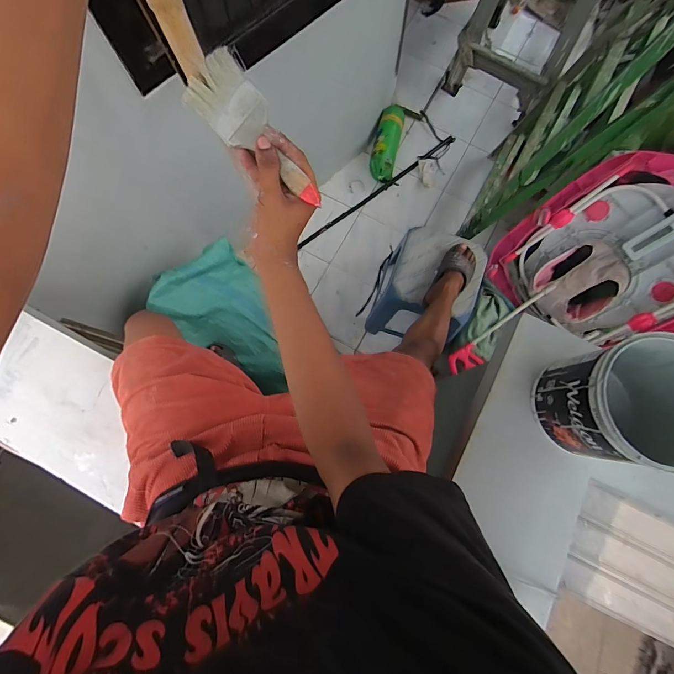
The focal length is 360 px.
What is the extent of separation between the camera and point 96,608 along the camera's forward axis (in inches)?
10.75

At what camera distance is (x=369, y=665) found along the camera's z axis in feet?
0.67

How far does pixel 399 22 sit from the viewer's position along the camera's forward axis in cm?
139.5

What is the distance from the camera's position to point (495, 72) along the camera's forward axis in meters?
1.68

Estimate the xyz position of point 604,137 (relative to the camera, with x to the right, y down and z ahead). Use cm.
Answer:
(70.2, -52.5, 95.0)

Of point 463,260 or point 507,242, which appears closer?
point 463,260

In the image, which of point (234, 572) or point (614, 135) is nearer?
point (234, 572)

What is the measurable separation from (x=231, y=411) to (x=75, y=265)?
2.641ft

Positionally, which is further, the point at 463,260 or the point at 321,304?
the point at 321,304

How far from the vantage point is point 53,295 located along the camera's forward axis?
1019 millimetres

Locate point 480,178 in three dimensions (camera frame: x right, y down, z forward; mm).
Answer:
(695, -764, 1744)

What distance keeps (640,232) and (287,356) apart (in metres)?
1.27

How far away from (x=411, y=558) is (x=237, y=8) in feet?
3.35

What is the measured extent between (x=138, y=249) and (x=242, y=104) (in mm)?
927

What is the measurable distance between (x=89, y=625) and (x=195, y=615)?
0.07m

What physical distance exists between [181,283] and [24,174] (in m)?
0.94

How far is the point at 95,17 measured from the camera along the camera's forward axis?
2.398 feet

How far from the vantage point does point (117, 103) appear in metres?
0.88

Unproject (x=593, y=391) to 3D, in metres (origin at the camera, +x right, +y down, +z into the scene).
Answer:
(0.355, 0.075, 0.501)

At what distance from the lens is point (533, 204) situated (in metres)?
1.20

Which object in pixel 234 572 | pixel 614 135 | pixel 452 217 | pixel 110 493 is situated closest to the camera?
pixel 234 572

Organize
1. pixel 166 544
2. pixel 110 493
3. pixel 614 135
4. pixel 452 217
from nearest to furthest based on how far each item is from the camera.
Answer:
pixel 166 544
pixel 110 493
pixel 614 135
pixel 452 217

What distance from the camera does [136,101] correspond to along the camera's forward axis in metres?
0.90
